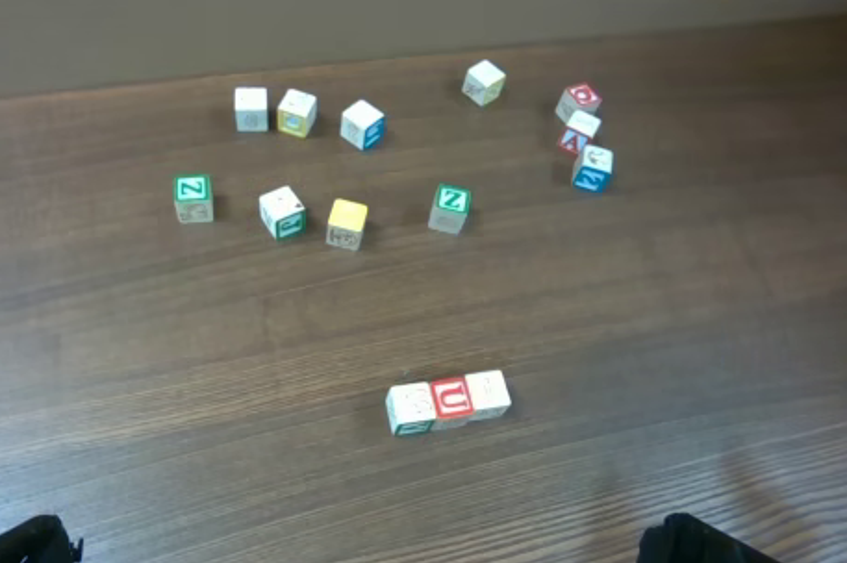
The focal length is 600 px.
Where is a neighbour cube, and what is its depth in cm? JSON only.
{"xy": [362, 121], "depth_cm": 58.1}
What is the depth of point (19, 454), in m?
0.434
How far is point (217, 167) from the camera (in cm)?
57.5
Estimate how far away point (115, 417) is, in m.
0.454
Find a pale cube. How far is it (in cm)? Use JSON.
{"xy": [408, 397], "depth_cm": 45.5}
